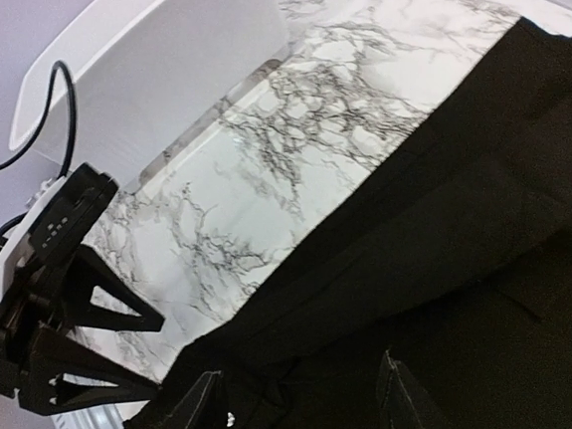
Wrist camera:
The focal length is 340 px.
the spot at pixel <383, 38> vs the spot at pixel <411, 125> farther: spot at pixel <383, 38>
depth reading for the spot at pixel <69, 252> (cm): 14.6
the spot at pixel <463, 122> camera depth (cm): 26.5
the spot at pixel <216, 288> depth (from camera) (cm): 30.5
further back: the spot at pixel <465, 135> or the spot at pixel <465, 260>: spot at pixel <465, 135>
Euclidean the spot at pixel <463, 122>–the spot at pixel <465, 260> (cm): 15.7
